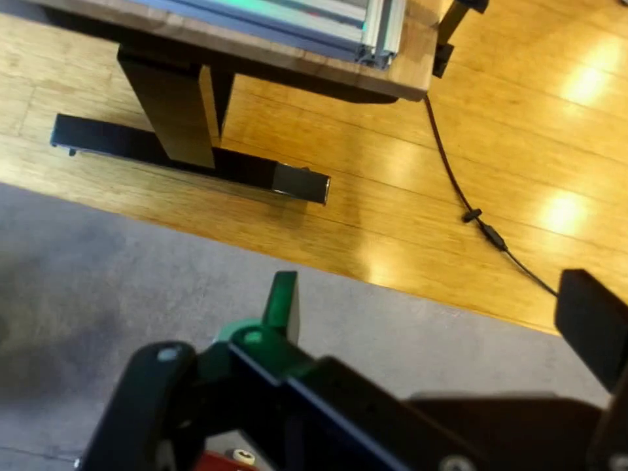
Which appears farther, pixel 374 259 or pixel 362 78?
pixel 374 259

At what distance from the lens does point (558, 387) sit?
19.85 inches

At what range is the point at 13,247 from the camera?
44.4 centimetres

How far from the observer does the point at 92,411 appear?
0.440 metres

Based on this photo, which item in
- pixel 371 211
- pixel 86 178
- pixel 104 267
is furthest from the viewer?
pixel 371 211

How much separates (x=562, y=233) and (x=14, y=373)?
1.311 metres

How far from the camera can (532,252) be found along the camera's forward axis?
1293 mm

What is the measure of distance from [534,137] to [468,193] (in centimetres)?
27.5

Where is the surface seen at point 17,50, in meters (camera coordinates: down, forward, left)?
(-0.418, 1.119, 0.667)

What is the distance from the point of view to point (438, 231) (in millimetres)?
1248

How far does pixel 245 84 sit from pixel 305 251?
0.451 meters

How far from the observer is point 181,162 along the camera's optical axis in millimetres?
1055

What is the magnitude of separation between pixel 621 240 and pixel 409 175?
0.662m

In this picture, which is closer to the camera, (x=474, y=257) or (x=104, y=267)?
(x=104, y=267)

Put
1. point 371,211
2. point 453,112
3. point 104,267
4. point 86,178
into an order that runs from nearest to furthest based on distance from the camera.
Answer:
point 104,267 < point 86,178 < point 371,211 < point 453,112

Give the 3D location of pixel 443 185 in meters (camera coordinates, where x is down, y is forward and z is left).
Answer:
(-0.134, 1.275, -0.349)

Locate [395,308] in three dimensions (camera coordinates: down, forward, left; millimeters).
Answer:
(75, 490, -84)

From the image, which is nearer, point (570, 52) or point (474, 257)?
point (474, 257)

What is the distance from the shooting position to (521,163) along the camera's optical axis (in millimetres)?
1328

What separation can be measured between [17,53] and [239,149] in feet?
1.736

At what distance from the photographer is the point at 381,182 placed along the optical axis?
1.246 meters

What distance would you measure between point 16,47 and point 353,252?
906mm

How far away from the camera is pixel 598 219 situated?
1.341 m
